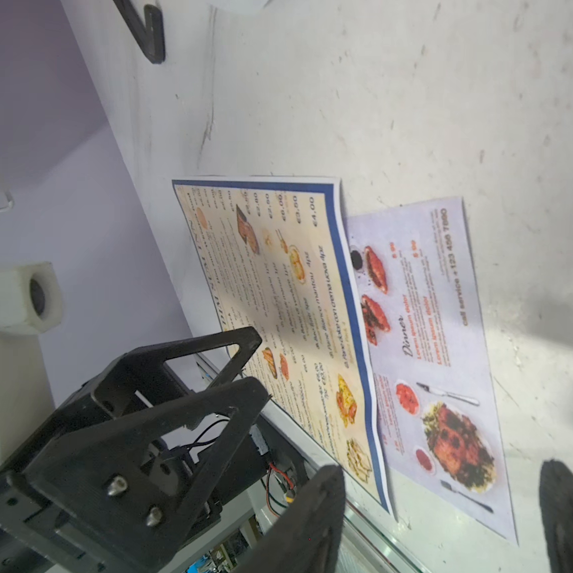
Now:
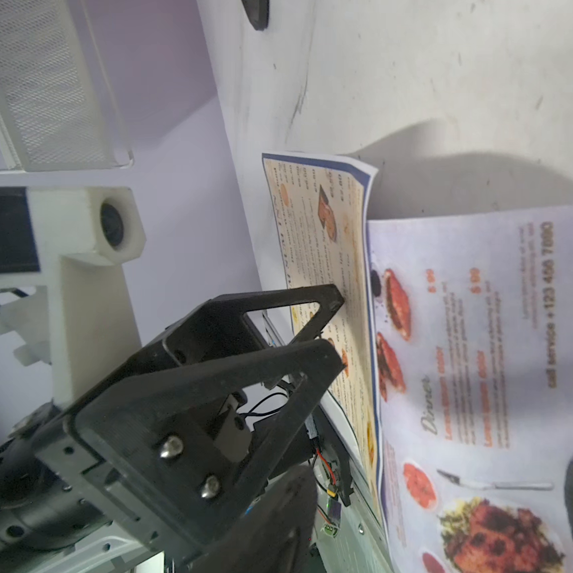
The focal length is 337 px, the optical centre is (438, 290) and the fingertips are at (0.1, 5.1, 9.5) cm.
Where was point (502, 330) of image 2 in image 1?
[433, 282]
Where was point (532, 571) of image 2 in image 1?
[477, 466]
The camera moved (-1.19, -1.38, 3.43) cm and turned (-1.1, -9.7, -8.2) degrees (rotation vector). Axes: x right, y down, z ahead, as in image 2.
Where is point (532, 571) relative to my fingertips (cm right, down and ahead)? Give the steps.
In image 1: (477, 466)
Lens distortion: small
Without the rotation = (477, 466) rotated by (1.1, 9.7, 8.2) degrees = (510, 471)
Shift in y = 471 − 571 = -100 px
Pixels from centre = 471 − 290 = 181 px
Depth = (focal length × move down − pixels from centre × move ahead) ÷ shift = (337 × (-1.38) − 181 × 3.43) ÷ (-100) = (-465.06 − 620.83) ÷ (-100) = -1085.89 ÷ (-100) = 10.9 cm
Right of the camera ≈ 3.1 cm
Down from the camera ≈ 8.5 cm
From the fingertips = (right, down, depth) − fingertips = (3.1, 8.5, 10.9) − (0.1, 5.1, 9.5) = (3.0, 3.4, 1.4) cm
Is that point where the fingertips would close? no
